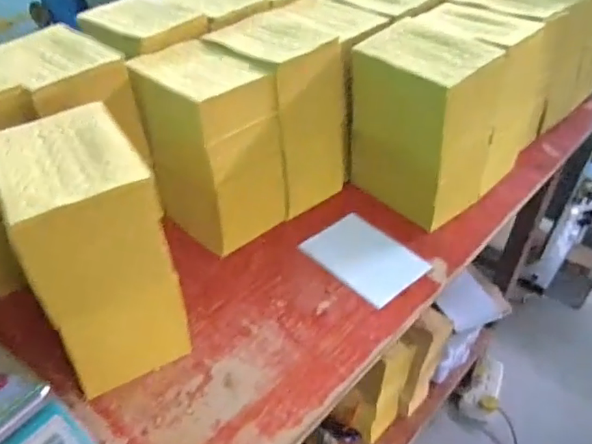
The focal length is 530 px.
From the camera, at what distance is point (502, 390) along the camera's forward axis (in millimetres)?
1503

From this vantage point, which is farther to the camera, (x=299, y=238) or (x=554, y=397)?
(x=554, y=397)

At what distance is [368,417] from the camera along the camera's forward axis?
1024 millimetres

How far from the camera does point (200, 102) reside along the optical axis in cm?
59.1

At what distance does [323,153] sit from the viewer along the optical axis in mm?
772

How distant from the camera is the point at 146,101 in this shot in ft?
2.127

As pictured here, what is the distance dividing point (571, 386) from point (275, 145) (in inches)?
50.07

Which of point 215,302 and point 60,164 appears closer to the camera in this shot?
point 60,164

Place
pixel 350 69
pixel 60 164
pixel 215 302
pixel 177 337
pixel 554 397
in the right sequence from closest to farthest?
pixel 60 164
pixel 177 337
pixel 215 302
pixel 350 69
pixel 554 397

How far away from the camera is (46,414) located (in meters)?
0.446

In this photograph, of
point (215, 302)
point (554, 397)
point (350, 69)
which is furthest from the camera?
point (554, 397)

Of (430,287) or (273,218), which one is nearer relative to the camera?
(430,287)

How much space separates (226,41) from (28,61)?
24.8 centimetres

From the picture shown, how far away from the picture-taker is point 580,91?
39.56 inches

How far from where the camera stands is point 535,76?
0.812 meters

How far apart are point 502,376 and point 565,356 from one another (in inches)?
8.82

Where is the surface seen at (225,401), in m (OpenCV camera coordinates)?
(-0.073, 0.188, 0.554)

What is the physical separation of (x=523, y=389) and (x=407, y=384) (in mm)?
653

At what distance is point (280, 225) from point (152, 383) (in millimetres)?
286

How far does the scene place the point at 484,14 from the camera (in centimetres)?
76.0

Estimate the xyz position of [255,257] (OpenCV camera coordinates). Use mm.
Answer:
(-54, 47, 705)

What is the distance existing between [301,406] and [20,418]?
26.1 cm

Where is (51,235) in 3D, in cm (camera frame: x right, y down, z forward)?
(-20.2, 1.1, 43.9)
